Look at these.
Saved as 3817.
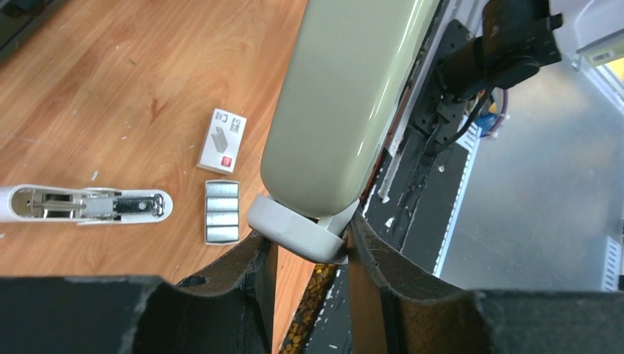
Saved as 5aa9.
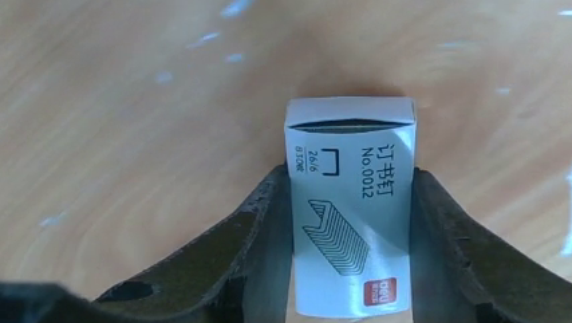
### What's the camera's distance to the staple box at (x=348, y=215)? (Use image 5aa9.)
I'd estimate 13.5 centimetres.

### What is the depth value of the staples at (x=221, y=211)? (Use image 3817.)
Roughly 28.1 centimetres from the viewpoint.

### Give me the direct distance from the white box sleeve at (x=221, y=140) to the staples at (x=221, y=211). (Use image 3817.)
Somewhere around 6.3 centimetres.

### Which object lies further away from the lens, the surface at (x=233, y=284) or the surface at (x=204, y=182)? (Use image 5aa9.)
It would be the surface at (x=204, y=182).

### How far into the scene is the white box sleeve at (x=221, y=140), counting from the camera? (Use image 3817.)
It's roughly 28.6 centimetres from the lens.

